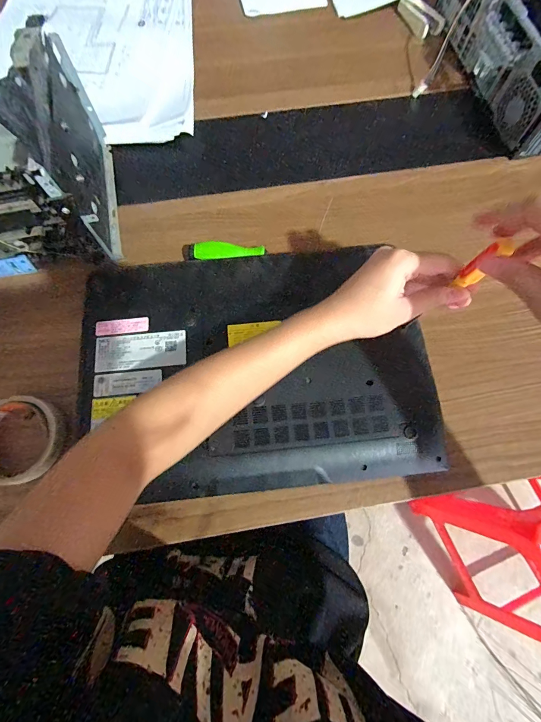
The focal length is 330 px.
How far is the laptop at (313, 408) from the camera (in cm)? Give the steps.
Edges: (76, 405), (433, 374)
Real size: about 39.8 cm
Size in pixels = sqrt((433 - 76)^2 + (405 - 374)^2) = 358 px
Distance = focal length * real size / size in pixels = 330 * 39.8 / 358 = 36.7 cm
